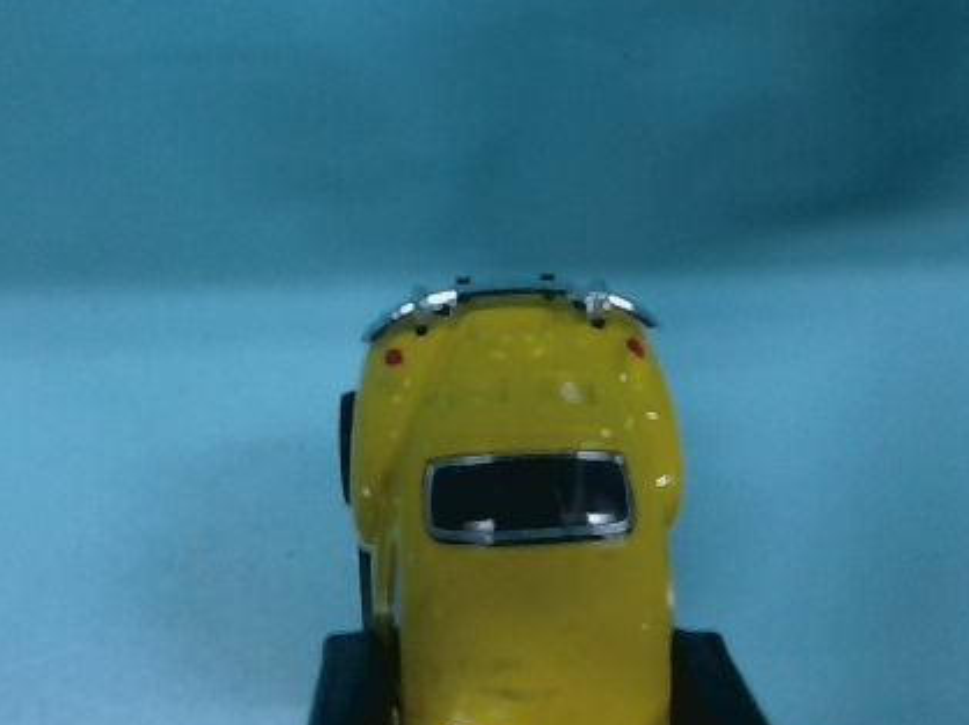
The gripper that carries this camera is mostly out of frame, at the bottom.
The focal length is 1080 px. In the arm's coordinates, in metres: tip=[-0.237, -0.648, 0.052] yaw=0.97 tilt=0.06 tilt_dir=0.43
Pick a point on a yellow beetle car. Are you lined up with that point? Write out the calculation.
Yellow beetle car: pixel (513, 441)
Spot straight below the gripper: (522, 695)
Offset right in the picture ≈ -0.001 m
Offset up in the picture ≈ 0.043 m
Picture right, in the arm's axes = (cos(yaw), sin(yaw)) = (cos(0.97), sin(0.97)) = (0.565, 0.825)
Picture up, in the arm's axes = (-sin(yaw), cos(yaw)) = (-0.825, 0.565)
Move = offset right × picture right + offset up × picture up = -0.001 × (0.565, 0.825) + 0.043 × (-0.825, 0.565) = (-0.036, 0.023) m
Target = tip + move = (-0.237, -0.648) + (-0.036, 0.023) = (-0.273, -0.625) m
Distance to move = √((-0.036)² + 0.023²) = 0.043 m
Lined up (within 0.02 m)? 0.043 ≥ 0.02, so no
